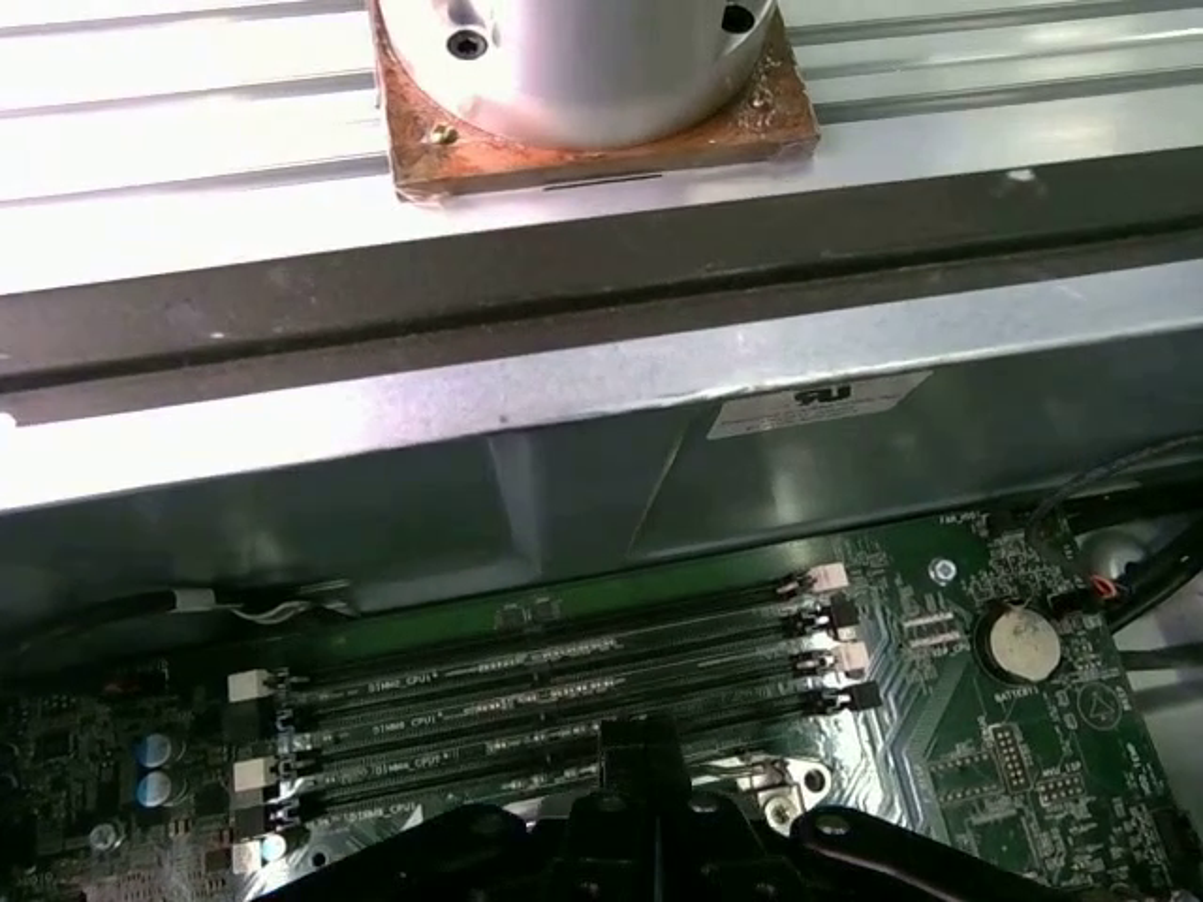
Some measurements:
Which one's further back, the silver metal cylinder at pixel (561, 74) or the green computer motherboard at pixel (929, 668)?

The silver metal cylinder.

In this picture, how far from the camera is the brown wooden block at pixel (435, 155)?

About 0.263 m.

